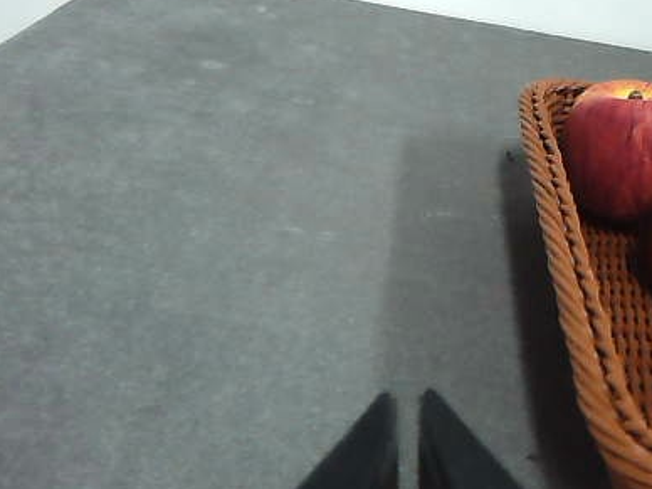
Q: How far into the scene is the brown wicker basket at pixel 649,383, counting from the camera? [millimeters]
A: 296 mm
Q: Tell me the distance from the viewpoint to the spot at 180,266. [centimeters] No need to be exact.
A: 35 cm
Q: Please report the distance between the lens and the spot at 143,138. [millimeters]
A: 445 mm
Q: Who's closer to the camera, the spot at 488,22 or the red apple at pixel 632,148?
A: The red apple at pixel 632,148
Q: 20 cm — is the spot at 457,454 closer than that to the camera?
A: Yes
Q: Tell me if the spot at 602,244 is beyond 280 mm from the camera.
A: Yes
